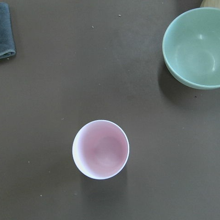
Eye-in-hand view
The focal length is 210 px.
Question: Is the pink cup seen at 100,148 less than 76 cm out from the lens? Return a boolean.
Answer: true

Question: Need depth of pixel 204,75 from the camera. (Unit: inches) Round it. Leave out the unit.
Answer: 14

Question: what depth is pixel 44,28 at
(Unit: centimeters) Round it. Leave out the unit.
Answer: 43

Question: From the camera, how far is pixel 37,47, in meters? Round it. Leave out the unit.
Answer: 0.42

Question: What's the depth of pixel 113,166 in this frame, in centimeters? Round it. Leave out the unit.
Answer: 35

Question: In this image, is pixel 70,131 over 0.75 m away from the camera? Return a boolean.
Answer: false

